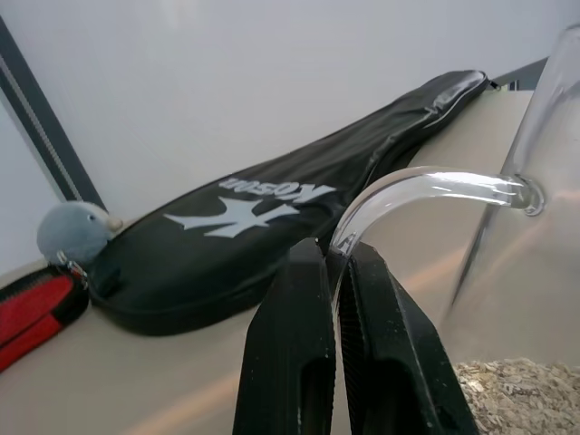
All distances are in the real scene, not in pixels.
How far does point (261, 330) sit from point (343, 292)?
0.022 m

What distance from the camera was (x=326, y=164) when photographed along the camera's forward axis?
0.369 m

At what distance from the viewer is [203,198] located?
0.399 meters

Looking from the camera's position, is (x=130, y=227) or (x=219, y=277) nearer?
(x=219, y=277)

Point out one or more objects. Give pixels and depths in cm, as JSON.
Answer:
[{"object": "small grey plush toy", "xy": [77, 231], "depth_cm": 34.2}]

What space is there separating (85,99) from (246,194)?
391 millimetres

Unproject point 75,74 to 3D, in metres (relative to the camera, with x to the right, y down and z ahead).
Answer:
(-0.343, -0.230, 0.565)

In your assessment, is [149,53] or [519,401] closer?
[519,401]

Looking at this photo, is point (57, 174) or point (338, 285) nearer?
point (338, 285)

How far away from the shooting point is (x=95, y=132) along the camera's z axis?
0.599m

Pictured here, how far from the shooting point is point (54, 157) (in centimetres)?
57.8

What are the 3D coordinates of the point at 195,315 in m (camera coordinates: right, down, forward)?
(-0.065, 0.066, 0.243)

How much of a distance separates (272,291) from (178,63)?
0.659m

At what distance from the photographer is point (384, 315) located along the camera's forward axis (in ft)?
0.213

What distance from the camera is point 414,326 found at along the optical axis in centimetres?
6.5

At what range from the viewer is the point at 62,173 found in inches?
23.12

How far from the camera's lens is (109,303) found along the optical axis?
0.267m

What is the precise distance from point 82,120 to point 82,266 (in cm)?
35.5
